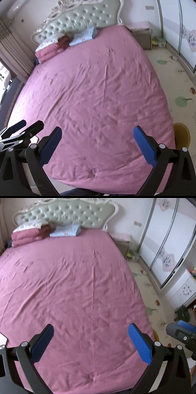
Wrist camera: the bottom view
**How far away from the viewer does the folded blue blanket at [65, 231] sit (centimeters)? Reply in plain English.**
Along the camera's viewing axis, the folded blue blanket at [65, 231] is 114.6 cm out.

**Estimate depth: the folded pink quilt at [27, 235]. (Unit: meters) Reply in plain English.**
In camera coordinates, the folded pink quilt at [27, 235] has a depth of 0.870 m.

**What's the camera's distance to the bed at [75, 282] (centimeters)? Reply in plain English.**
From where the picture was taken, the bed at [75, 282] is about 60.3 cm away.

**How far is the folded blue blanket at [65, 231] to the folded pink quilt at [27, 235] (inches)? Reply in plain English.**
In the real scene, the folded blue blanket at [65, 231] and the folded pink quilt at [27, 235] are separated by 24.4 in, point to point.

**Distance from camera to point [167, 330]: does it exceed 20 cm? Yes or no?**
No

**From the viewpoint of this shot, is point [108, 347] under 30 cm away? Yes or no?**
No

